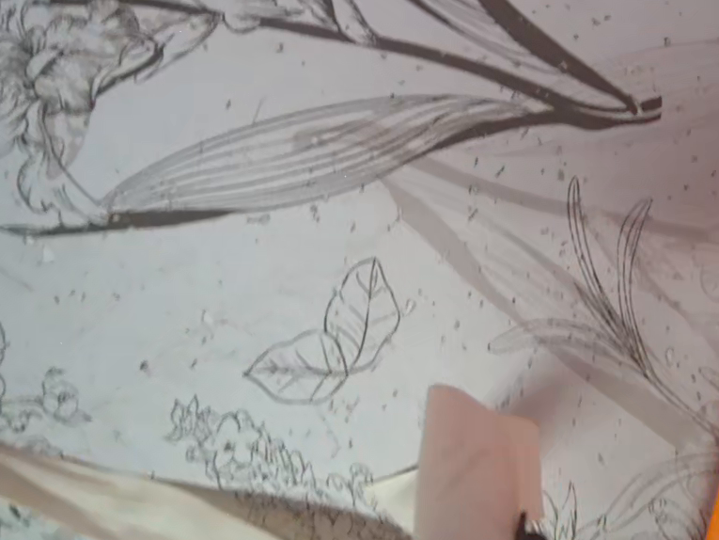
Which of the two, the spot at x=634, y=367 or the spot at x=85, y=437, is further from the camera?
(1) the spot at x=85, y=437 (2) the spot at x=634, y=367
1
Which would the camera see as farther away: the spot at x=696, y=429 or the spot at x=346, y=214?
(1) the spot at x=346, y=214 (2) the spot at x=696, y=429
1
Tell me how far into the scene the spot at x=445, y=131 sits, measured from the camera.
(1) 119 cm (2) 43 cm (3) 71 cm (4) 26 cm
4
